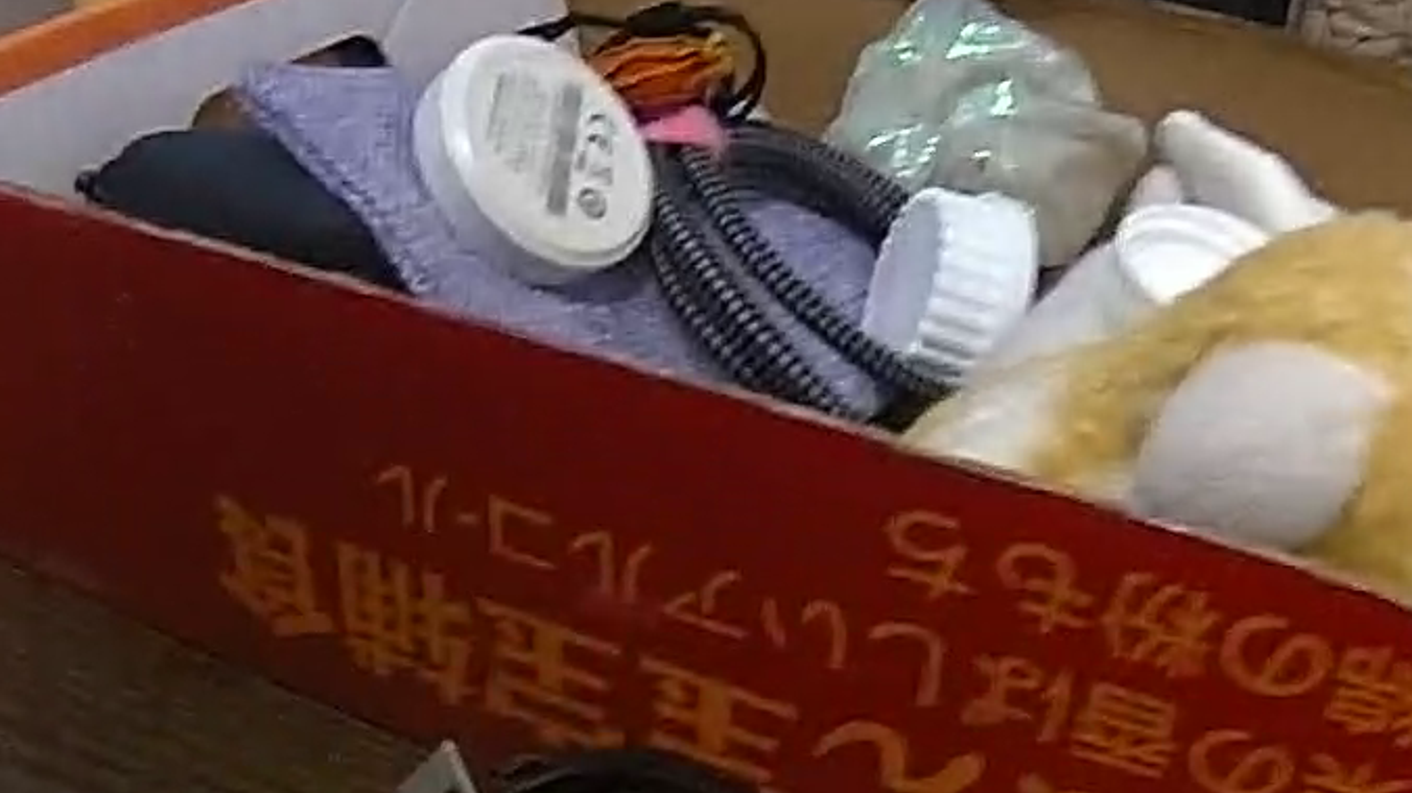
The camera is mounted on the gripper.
Prompt: Were the photo reflected across its vertical midline, where would the small white cap at [959, 249] end up, left or right?
Response: left

Prompt: The small white cap at [959, 249] is not as close as the white bottle cap at [531, 155] to which side edge of the photo, left or right?
Response: left

